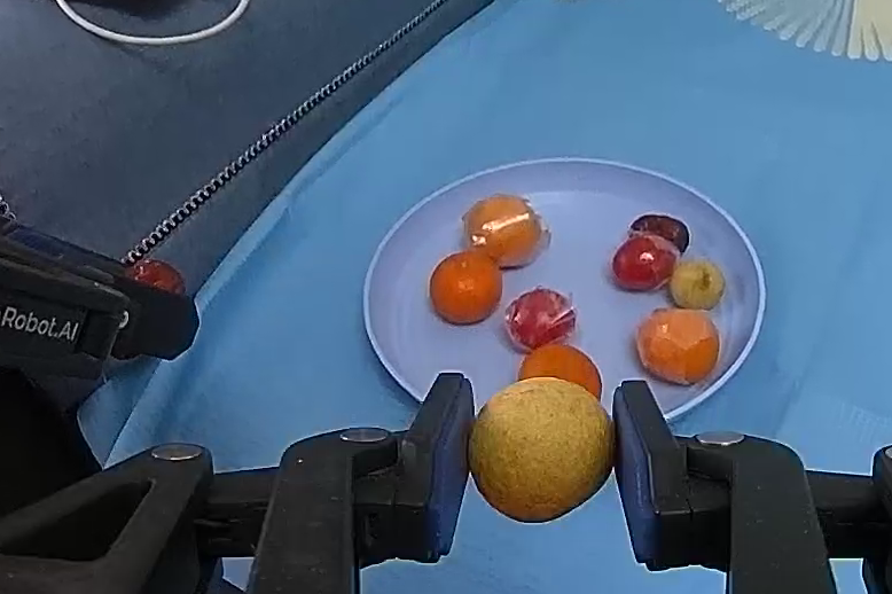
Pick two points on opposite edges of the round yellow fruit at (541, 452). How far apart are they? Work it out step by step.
Physical size ~ 2.3 cm
Edges: (541, 377), (541, 523)
Size in the image = 523 - 377 = 146 px
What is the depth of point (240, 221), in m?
0.470
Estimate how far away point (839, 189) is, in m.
0.500
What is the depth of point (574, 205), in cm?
48.7
